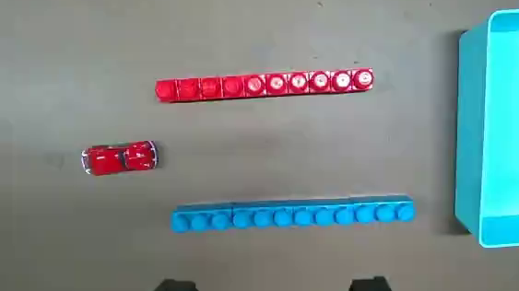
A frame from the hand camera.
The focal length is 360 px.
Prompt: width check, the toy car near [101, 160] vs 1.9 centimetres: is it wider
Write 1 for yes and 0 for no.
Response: 1

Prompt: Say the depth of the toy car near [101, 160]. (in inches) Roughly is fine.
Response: I'd estimate 21 inches.

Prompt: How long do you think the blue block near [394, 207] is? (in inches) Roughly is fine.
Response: 15 inches or so.

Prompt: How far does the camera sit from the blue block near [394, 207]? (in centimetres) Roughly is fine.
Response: I'd say 56 centimetres.

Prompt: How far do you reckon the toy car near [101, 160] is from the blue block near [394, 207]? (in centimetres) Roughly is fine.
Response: Close to 45 centimetres.

